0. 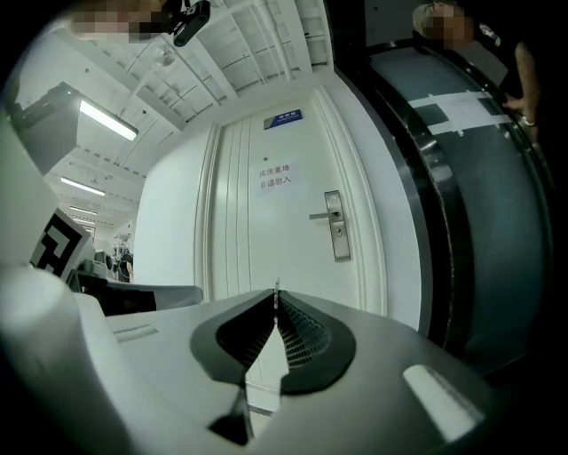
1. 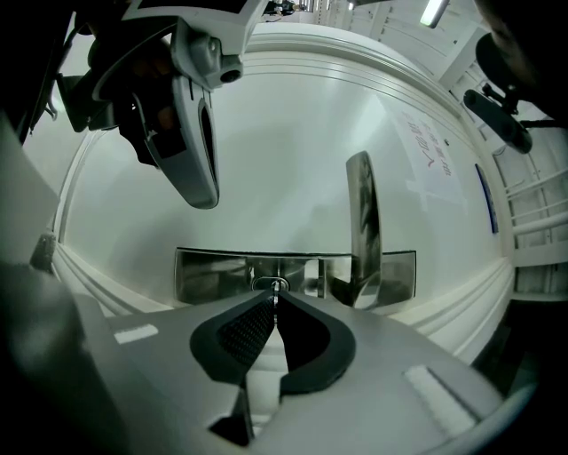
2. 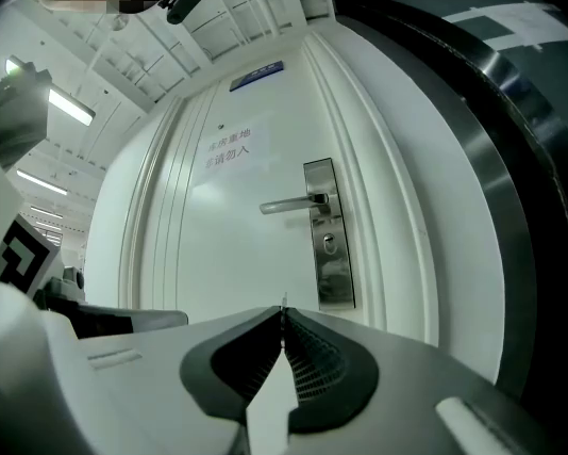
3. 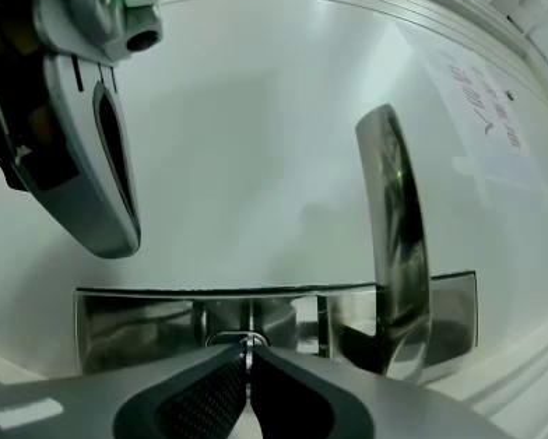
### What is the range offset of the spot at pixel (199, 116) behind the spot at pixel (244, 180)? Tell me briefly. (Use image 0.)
Close to 37.9 cm.

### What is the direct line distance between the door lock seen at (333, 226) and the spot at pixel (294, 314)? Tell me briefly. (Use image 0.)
Around 56.0 cm, point to point.

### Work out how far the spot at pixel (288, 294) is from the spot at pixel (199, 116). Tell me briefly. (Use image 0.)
200.6 cm

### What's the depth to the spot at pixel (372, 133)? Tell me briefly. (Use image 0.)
Around 56.2 cm.

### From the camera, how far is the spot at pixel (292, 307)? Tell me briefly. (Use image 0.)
8.2 cm, roughly.

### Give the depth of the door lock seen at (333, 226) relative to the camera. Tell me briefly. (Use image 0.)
The door lock seen at (333, 226) sits about 58.9 cm away.

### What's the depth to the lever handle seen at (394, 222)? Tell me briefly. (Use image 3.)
Approximately 8.7 cm.

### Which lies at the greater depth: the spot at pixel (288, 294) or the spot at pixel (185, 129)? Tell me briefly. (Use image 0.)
Looks like the spot at pixel (185, 129).

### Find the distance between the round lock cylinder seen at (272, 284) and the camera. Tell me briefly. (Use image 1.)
It's 13.2 cm away.

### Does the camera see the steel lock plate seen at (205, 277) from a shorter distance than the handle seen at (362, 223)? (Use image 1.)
no

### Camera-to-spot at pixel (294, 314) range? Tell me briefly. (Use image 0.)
I'd say 8.0 cm.

